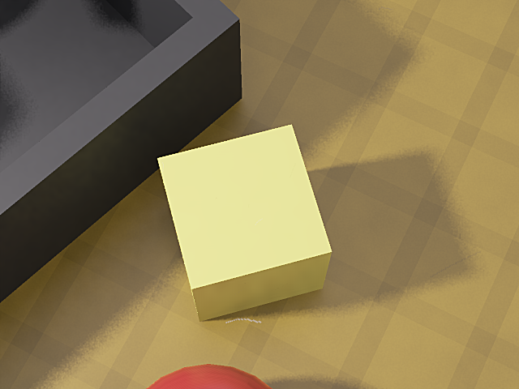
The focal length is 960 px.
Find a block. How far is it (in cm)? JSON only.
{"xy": [246, 222], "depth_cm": 38.8}
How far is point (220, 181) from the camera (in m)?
0.39
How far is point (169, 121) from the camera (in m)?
0.42
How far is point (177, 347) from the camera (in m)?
0.43
